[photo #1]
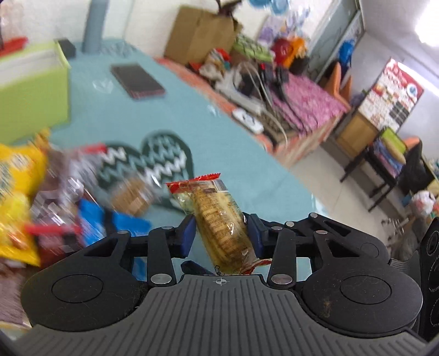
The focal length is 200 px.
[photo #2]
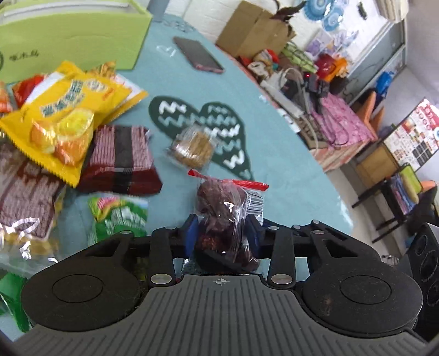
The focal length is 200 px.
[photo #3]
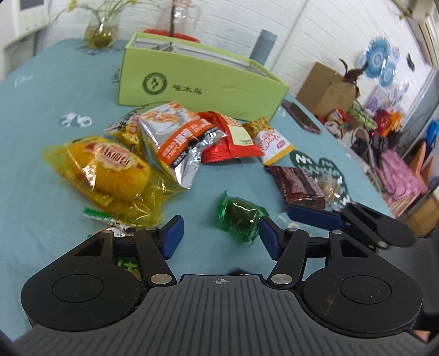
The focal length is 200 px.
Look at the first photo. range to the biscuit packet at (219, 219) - 13.5 cm
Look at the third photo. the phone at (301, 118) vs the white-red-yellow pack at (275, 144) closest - the white-red-yellow pack
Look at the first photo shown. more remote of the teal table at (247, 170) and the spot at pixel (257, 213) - the teal table at (247, 170)
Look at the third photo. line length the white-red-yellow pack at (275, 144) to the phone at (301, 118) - 25.6 cm
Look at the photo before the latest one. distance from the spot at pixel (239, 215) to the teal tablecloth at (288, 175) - 18.6 cm
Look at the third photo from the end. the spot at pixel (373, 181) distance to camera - 208.7 cm
